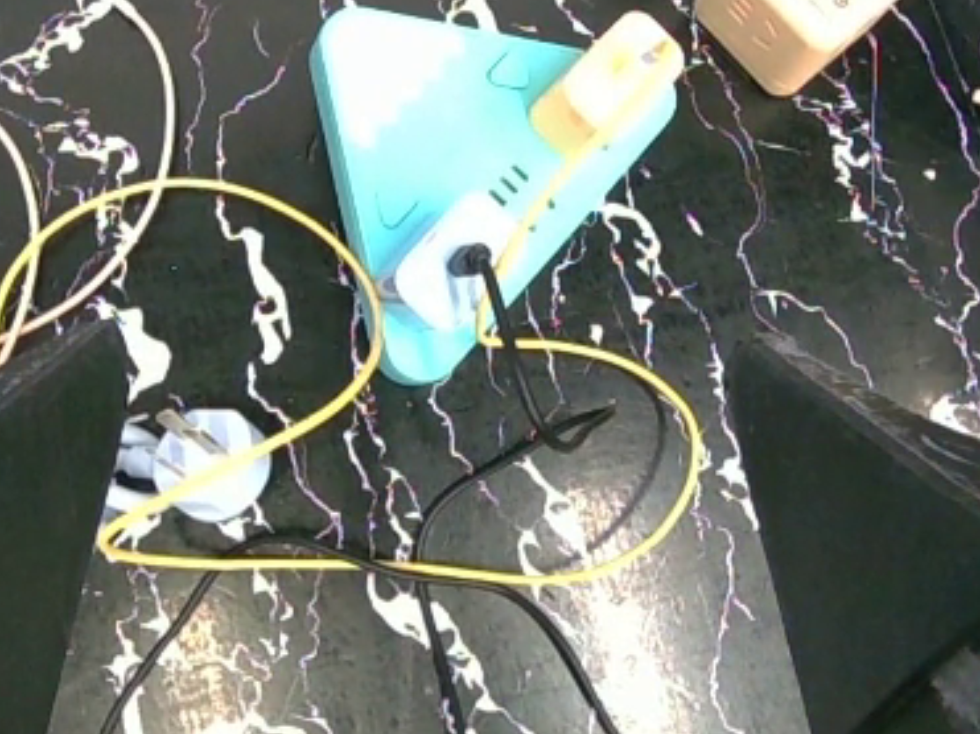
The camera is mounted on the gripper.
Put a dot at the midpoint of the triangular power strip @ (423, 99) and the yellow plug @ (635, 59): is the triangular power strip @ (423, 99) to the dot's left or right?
left
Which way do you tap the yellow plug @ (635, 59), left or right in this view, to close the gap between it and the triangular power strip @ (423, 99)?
left
